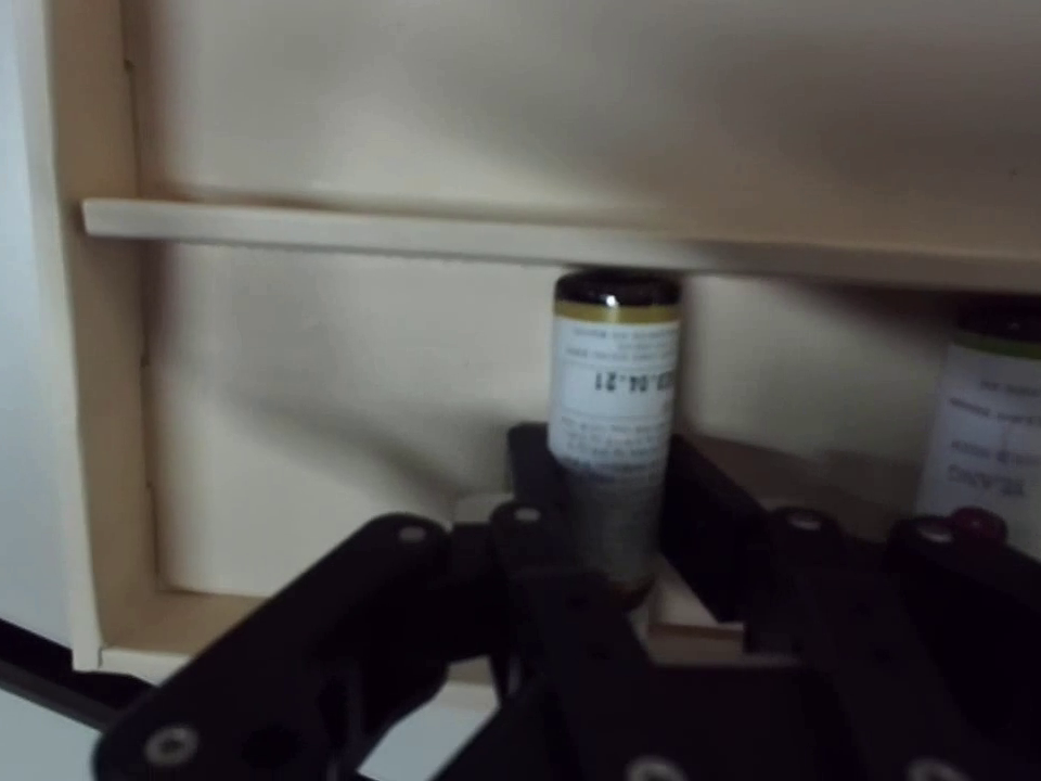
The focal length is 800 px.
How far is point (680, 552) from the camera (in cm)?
15.5
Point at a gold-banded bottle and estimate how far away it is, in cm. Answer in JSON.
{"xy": [616, 369], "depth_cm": 14.3}
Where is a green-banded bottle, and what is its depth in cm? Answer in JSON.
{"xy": [1011, 430], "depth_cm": 14.6}
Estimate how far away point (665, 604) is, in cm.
17.7
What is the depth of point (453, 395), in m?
0.170
